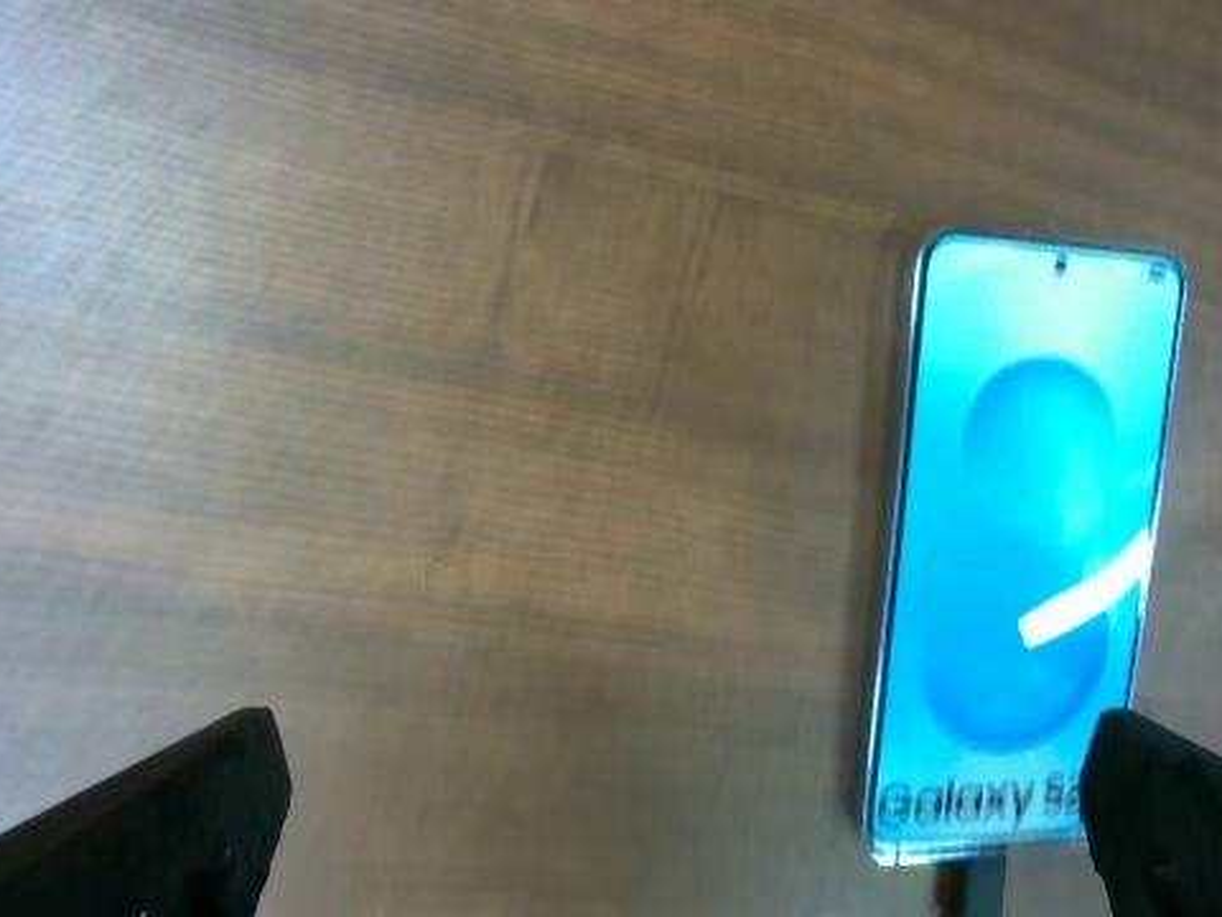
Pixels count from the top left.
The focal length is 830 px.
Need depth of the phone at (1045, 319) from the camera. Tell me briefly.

The estimated depth of the phone at (1045, 319) from the camera is 18.8 cm.

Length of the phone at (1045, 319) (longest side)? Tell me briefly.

The longest visible dimension of the phone at (1045, 319) is 14.7 cm.

